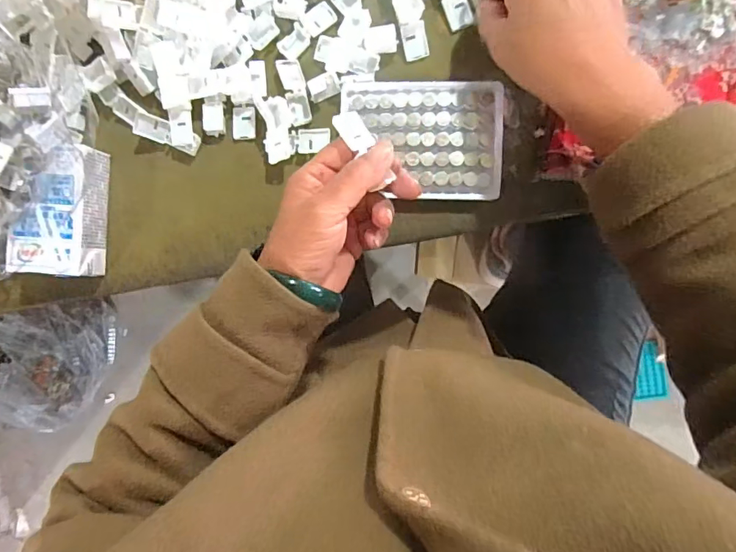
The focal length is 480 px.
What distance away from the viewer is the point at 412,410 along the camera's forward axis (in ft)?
0.846

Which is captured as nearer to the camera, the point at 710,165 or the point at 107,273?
the point at 710,165

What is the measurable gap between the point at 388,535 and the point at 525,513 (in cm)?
5.8

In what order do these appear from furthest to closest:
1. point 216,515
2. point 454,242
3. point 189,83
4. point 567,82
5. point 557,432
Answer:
point 454,242 → point 189,83 → point 567,82 → point 557,432 → point 216,515

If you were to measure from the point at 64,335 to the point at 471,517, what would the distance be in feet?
3.384

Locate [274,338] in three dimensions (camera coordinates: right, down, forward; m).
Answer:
(-0.061, 0.040, 0.303)

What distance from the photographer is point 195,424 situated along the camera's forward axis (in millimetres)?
293

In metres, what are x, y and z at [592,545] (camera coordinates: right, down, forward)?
(0.084, 0.102, 0.189)

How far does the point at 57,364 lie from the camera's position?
0.954 m

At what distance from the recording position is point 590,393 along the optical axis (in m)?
0.482

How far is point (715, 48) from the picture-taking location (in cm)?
38.6

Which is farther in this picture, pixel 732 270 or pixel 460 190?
pixel 460 190

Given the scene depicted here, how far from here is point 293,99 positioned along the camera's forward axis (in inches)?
15.67

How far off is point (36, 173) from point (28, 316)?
0.828 metres

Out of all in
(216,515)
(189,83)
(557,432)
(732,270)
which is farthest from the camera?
(189,83)

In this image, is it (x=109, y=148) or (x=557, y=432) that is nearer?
(x=557, y=432)

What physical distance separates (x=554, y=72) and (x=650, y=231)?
11.3cm

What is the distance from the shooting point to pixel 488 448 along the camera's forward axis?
23.7cm

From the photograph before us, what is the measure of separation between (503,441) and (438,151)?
0.776 ft

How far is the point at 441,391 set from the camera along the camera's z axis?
0.863 ft

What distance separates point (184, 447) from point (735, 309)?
321mm

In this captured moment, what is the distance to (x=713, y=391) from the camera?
0.274 m

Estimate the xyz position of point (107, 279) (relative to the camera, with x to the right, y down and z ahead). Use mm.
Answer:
(-234, 3, 406)
